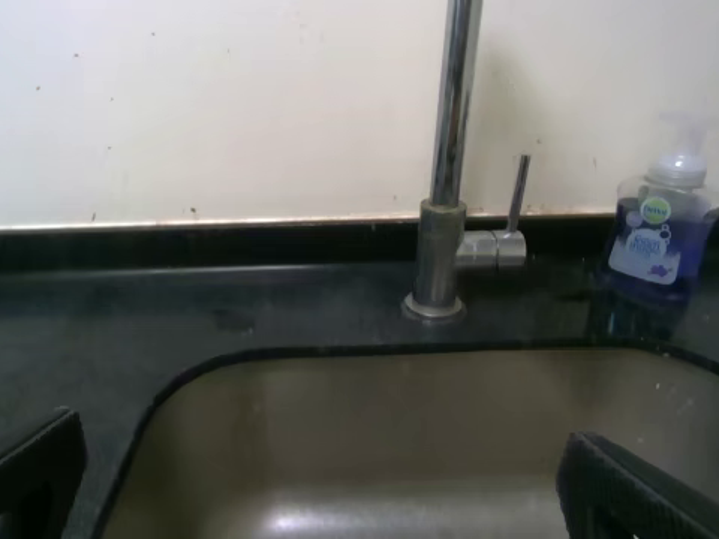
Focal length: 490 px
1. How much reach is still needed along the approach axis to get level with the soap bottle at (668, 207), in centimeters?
approx. 31.5 centimeters
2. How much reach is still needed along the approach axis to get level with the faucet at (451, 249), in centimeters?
approx. 27.9 centimeters
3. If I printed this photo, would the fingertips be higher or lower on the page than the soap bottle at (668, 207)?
lower
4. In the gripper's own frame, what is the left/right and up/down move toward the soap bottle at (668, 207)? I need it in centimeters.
28.0 centimeters to the right, 6.5 centimeters down
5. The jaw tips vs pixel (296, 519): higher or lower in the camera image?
higher
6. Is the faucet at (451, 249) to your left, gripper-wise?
no
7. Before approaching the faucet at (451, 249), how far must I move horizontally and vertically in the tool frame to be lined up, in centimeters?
9.6 centimeters to the right, 8.8 centimeters down
